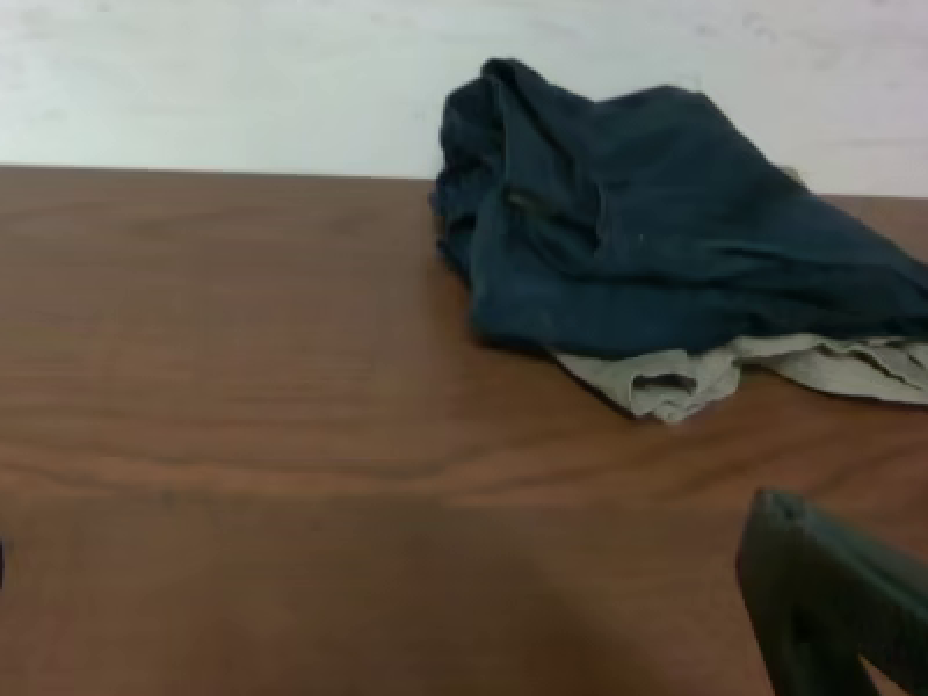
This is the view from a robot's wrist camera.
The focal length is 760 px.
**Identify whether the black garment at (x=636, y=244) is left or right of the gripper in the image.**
right

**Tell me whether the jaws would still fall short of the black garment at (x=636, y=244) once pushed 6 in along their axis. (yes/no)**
yes

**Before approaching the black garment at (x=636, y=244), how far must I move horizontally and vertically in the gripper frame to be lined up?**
5.4 in to the right; 2.9 in down

